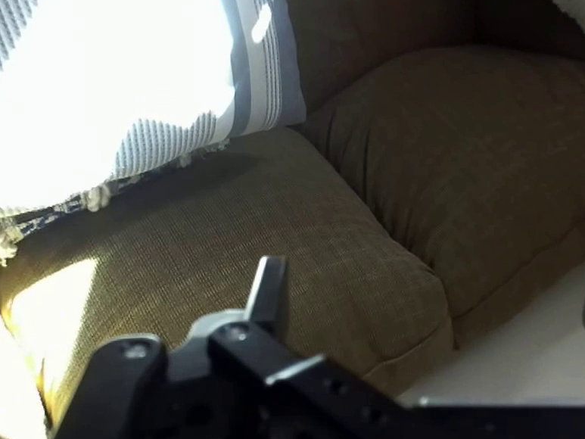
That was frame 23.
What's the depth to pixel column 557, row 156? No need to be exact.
947 mm.
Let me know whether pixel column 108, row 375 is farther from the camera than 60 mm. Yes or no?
Yes.
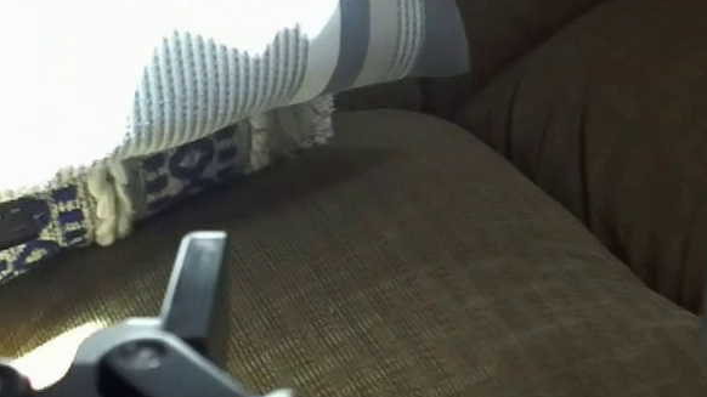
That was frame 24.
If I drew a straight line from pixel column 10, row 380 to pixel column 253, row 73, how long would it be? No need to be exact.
443 mm.
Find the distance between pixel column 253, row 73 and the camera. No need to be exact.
538 mm.
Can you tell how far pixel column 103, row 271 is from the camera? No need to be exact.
664 mm.
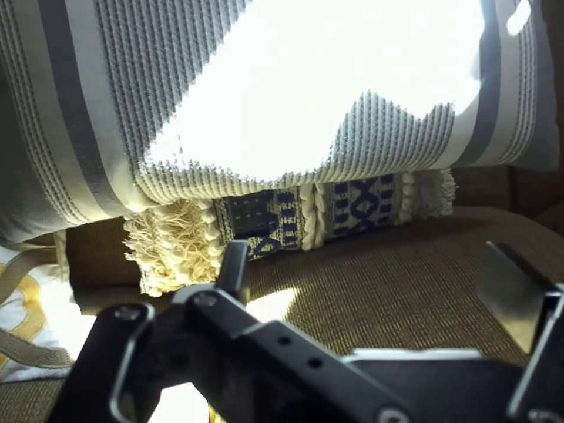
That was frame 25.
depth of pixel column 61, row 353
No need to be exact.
439 mm.
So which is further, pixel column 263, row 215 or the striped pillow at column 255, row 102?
Pixel column 263, row 215.
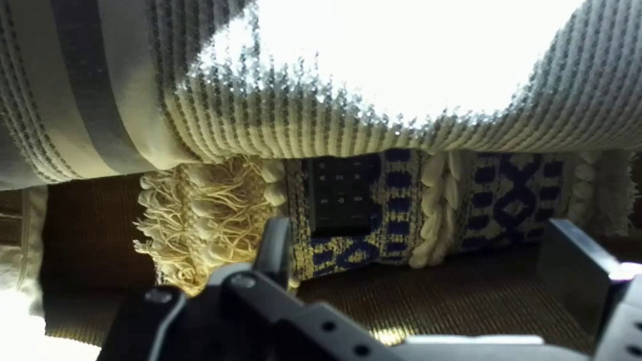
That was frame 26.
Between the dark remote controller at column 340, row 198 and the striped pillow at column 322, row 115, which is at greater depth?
The dark remote controller.
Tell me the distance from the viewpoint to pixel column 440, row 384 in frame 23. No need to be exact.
919 mm.
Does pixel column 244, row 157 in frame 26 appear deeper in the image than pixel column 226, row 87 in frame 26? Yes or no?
Yes.
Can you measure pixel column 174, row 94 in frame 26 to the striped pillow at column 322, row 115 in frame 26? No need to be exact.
75 mm.
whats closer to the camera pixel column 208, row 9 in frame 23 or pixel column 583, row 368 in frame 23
Pixel column 208, row 9 in frame 23.
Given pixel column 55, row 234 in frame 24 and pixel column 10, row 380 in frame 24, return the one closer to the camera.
Pixel column 10, row 380 in frame 24.
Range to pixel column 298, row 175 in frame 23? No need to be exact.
838 mm.
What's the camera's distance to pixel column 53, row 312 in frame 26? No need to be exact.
369 mm.
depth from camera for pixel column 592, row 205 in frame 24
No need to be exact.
815 mm.
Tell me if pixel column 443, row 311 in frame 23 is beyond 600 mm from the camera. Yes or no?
Yes.
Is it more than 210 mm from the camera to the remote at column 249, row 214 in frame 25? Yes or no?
Yes.
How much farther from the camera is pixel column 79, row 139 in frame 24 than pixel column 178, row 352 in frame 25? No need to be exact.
379 mm.
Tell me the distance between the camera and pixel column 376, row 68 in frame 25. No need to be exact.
383 mm.
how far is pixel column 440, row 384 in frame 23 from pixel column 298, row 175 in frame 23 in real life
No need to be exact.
426 mm.
